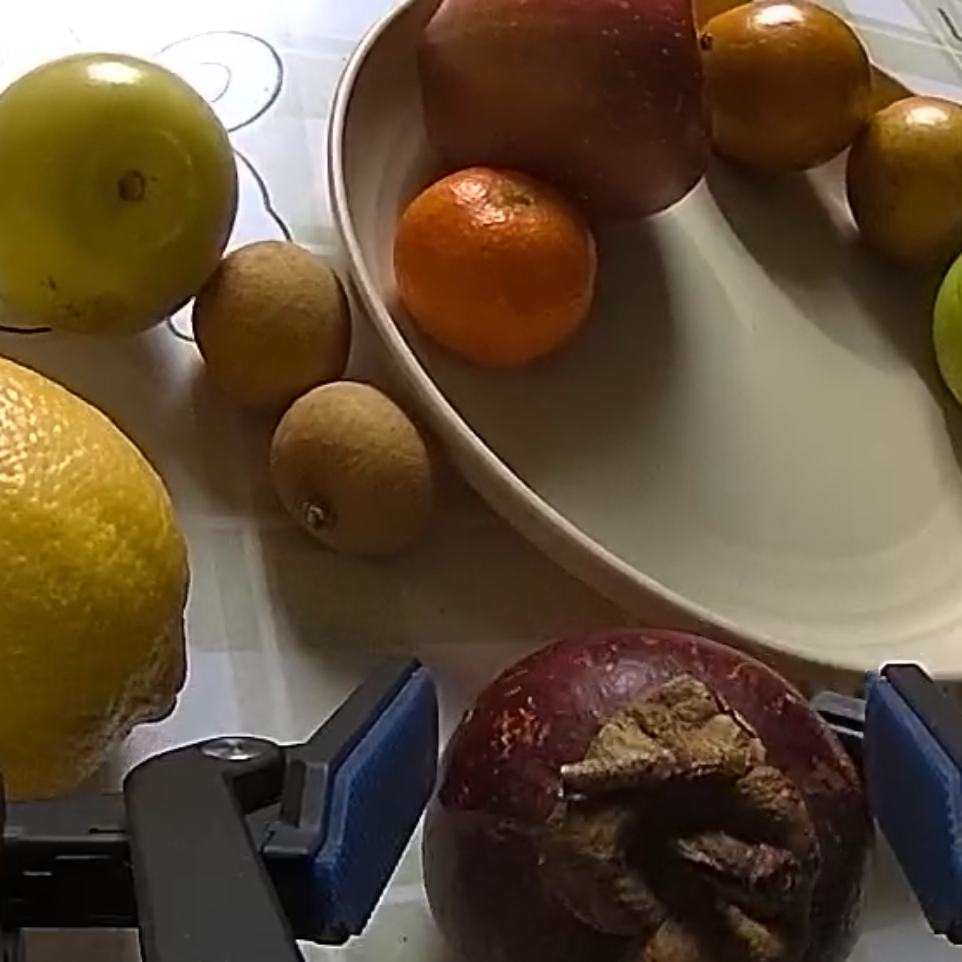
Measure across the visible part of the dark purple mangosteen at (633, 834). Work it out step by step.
True span ≈ 4.8 cm
Edges: (440, 789), (860, 887)
Span in pixels = √((860 - 440)² + (887 - 789)²) = 431 px
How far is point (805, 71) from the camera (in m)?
0.303
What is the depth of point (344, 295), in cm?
21.4
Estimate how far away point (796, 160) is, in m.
0.313
